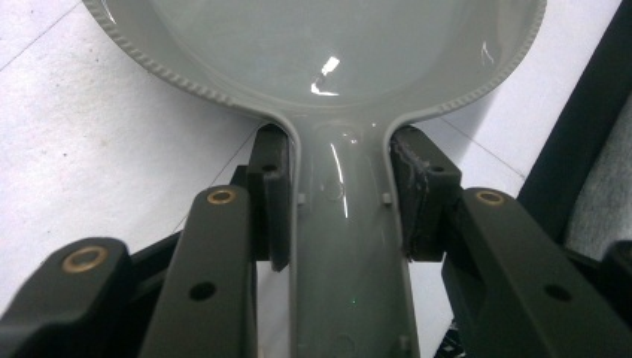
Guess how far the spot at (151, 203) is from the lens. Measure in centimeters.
12.0 cm
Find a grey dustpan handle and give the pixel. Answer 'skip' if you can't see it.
(349, 246)
